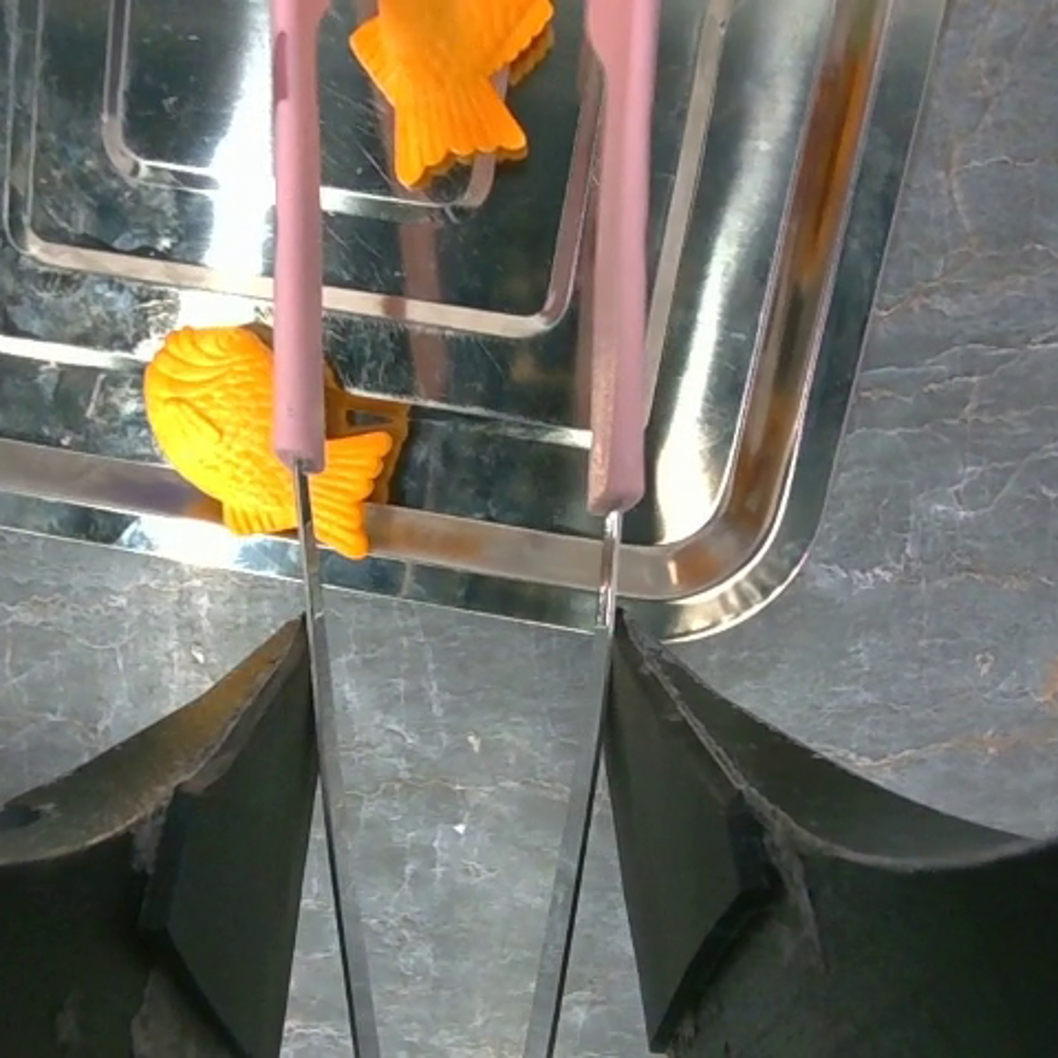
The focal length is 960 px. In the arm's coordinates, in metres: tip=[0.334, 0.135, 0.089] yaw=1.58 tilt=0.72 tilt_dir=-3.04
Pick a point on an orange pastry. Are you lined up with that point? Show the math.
Orange pastry: pixel (208, 373)
Going straight down, the gripper lands at: (493, 549)
Offset right in the picture ≈ -0.062 m
Offset up in the picture ≈ 0.041 m
Picture right, in the arm's axes = (cos(yaw), sin(yaw)) = (cos(1.58), sin(1.58)) = (-0.009, 1.000)
Picture up, in the arm's axes = (-sin(yaw), cos(yaw)) = (-1.000, -0.009)
Move = offset right × picture right + offset up × picture up = -0.062 × (-0.009, 1.000) + 0.041 × (-1.000, -0.009) = (-0.040, -0.062) m
Goal = tip + move = (0.334, 0.135) + (-0.040, -0.062) = (0.294, 0.073) m
Distance to move = √((-0.040)² + (-0.062)²) = 0.074 m
Lined up (within 0.02 m)? 0.074 ≥ 0.02, so no
